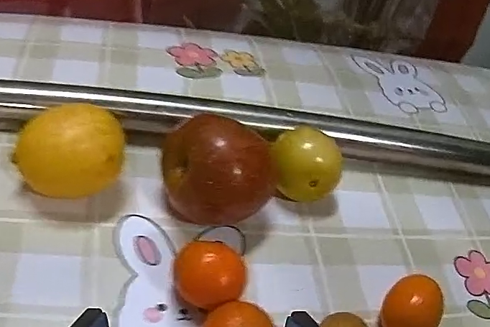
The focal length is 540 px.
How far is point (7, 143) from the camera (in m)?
0.332
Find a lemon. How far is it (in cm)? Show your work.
Position in the image: (70, 151)
Endpoints: (13, 150), (123, 150)
Apparent span = 123 - 13 = 110 px
Actual span ~ 6.1 cm
Distance from the camera = focal length * actual span / apparent span = 540 * 6.1 / 110 = 29.9 cm
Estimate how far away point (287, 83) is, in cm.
43.7
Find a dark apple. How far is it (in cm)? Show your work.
Position in the image: (218, 170)
Endpoints: (205, 113), (230, 224)
Apparent span = sqrt((230 - 205)**2 + (224 - 113)**2) = 114 px
Actual span ~ 6.1 cm
Distance from the camera = focal length * actual span / apparent span = 540 * 6.1 / 114 = 28.9 cm
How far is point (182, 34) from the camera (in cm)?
46.7
